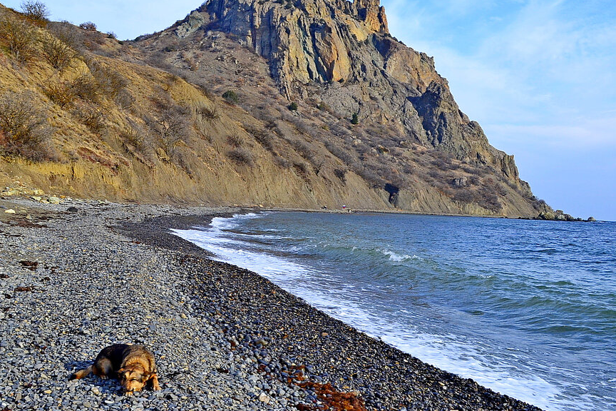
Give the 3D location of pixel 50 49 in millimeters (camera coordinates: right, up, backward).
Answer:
(-23137, 14005, -35878)

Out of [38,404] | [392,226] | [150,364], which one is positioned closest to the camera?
[38,404]

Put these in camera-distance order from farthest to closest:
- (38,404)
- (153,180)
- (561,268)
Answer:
(153,180) → (561,268) → (38,404)

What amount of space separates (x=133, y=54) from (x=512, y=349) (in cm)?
7824

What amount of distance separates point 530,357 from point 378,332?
341 centimetres

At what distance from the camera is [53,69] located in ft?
116

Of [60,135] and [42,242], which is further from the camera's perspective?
[60,135]

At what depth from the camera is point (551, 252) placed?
33849 millimetres

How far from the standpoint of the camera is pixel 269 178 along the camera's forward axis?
6159 centimetres

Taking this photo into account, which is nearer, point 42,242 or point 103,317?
point 103,317

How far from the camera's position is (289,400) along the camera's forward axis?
20.0 feet

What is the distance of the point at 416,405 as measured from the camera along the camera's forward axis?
665 cm

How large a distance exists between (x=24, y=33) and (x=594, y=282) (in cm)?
4355

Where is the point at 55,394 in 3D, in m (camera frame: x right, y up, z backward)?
(-2.98, -2.24, -4.75)

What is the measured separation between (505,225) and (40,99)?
68.6m

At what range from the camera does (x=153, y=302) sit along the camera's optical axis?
30.3ft

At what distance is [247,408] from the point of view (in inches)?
217

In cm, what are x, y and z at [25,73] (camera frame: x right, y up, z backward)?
(-2261, 1051, -3174)

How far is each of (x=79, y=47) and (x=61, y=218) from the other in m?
31.3

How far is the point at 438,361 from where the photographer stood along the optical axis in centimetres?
901

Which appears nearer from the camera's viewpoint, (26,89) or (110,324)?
(110,324)

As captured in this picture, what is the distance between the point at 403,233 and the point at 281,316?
31.3 m

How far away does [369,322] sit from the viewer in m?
11.2
